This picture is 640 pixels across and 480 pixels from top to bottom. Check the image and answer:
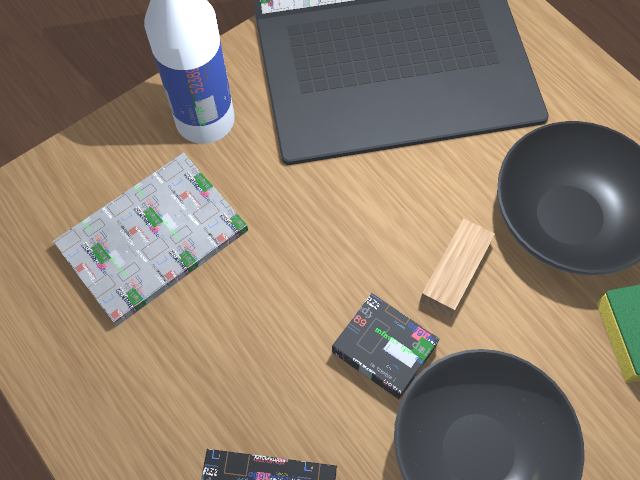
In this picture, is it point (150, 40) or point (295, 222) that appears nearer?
point (150, 40)

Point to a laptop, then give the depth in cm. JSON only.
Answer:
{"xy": [392, 73], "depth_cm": 99.8}

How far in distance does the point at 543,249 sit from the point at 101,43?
1364mm

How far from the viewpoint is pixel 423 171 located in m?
0.951

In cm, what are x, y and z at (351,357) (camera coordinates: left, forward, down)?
(-3.4, 82.4, 12.6)

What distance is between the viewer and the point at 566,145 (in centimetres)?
93.3

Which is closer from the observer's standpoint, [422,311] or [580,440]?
[580,440]

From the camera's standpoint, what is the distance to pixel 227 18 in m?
1.914

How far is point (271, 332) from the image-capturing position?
0.865 m

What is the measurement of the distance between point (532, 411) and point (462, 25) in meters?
0.519

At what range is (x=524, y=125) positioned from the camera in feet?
3.183

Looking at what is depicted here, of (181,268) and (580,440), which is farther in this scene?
(181,268)

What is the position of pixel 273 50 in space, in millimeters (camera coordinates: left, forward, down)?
(62, 1016, -251)

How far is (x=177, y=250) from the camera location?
89.0 centimetres

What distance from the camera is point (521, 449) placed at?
2.639 feet

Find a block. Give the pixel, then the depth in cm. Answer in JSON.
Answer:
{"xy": [457, 268], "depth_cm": 86.7}

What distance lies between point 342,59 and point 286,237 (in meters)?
0.261

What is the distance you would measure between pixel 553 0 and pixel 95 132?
1374mm

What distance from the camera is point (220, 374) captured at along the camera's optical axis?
33.29 inches
